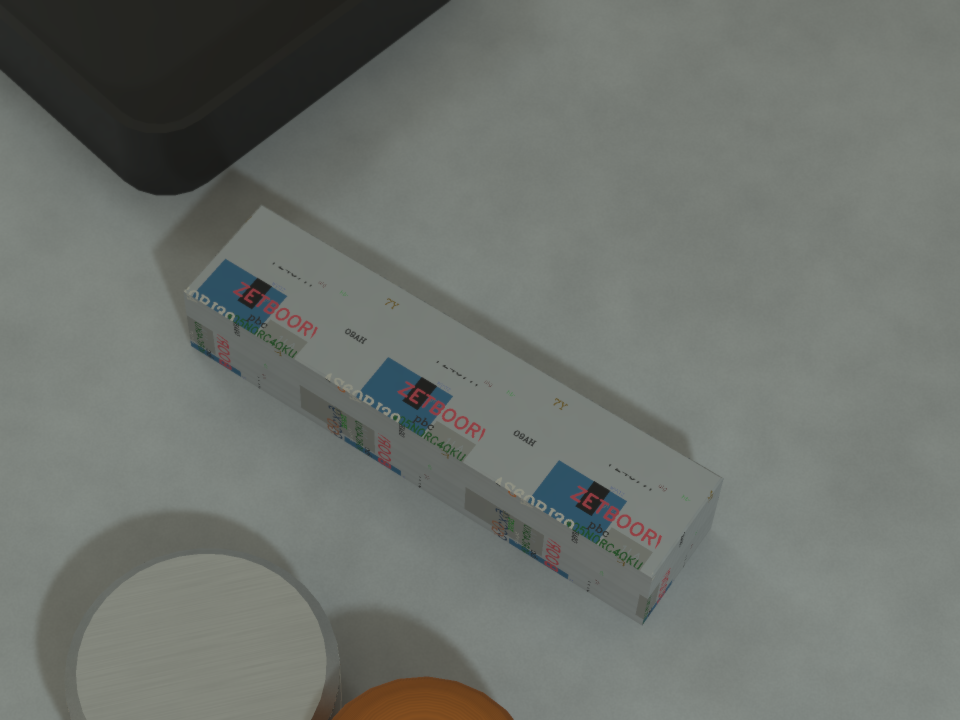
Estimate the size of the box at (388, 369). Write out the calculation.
Actual size ~ 19.1 cm
Edge pixels: (211, 260), (690, 556)
Size in pixels = sqrt((690 - 211)**2 + (556 - 260)**2) = 563 px
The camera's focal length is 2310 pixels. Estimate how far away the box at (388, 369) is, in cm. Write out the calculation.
Depth = focal length * actual size / size in pixels = 2310 * 19.1 / 563 = 78.4 cm
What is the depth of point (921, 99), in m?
0.881
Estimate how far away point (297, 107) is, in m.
0.864
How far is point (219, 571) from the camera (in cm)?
73.1
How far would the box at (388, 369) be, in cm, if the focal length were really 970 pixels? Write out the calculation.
Depth = focal length * actual size / size in pixels = 970 * 19.1 / 563 = 32.9 cm
